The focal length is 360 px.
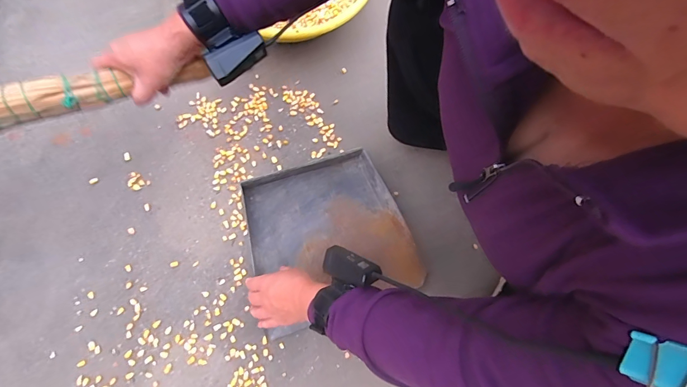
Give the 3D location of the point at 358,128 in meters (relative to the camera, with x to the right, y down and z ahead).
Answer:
(0.030, -0.129, 0.706)

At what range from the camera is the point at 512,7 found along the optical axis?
80 mm

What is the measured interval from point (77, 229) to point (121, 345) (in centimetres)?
20.3

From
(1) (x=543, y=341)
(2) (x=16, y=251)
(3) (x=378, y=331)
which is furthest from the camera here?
(2) (x=16, y=251)

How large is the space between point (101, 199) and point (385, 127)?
0.524 m

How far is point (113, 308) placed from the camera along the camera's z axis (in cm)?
56.8

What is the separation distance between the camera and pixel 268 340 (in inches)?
23.26

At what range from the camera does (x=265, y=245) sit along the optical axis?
2.033ft

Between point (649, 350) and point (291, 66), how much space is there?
689 millimetres

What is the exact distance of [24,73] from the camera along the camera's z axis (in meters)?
0.643

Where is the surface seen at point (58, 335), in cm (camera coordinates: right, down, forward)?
(-43.8, 21.8, 54.7)

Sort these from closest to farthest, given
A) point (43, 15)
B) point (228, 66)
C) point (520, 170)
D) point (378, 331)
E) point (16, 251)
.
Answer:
point (520, 170) → point (378, 331) → point (228, 66) → point (16, 251) → point (43, 15)

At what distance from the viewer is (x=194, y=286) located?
59.3 cm

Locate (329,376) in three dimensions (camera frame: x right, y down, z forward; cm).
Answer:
(-2.4, 30.7, 59.7)

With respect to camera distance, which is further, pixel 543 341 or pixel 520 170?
pixel 520 170

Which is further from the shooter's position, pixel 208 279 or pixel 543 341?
pixel 208 279

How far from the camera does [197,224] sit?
2.038 ft

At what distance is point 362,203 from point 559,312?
0.468 meters

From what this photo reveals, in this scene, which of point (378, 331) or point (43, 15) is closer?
point (378, 331)

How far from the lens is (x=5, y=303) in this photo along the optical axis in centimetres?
54.5

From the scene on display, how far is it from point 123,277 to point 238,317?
19.6 centimetres

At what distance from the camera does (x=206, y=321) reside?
0.584 metres

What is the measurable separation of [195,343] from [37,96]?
1.329ft
